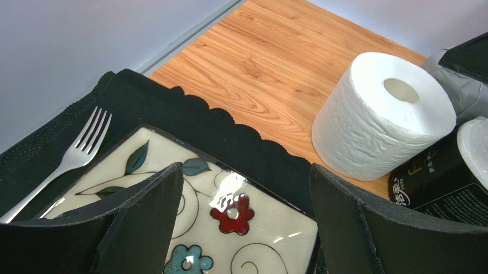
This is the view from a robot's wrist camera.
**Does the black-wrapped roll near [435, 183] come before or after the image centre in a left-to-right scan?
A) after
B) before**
A) after

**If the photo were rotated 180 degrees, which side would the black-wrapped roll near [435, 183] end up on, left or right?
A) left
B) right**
A) left

